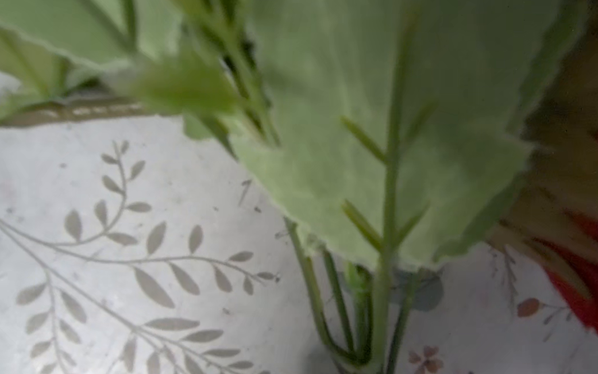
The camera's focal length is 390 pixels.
Prompt: What distance separates the surface at column 25, row 56 from the camera?
a) 8.3 cm
b) 4.8 cm
Response: a

Prompt: What is the depth value of the surface at column 497, row 314?
a) 45.6 cm
b) 28.7 cm
c) 11.4 cm
d) 18.1 cm
Response: c

Prompt: How far away does the surface at column 7, row 204 sit from the point where this was shot?
a) 16.6 cm
b) 6.5 cm
c) 4.0 cm
d) 10.4 cm
Response: d

